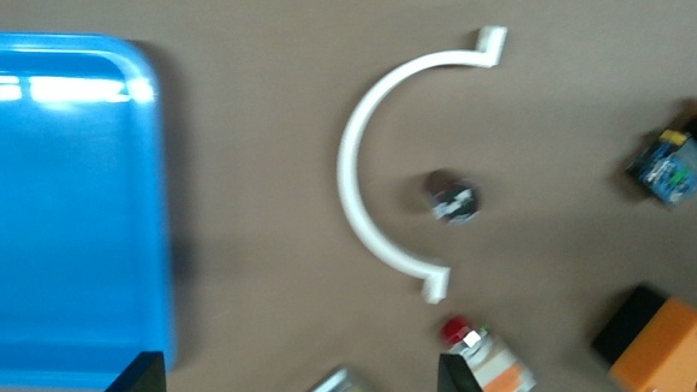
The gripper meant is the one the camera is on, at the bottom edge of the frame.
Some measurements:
the white curved bracket offset from the jaw tips along pointing direction: 18.1 cm
sideways move to the white curved bracket: right 8.8 cm
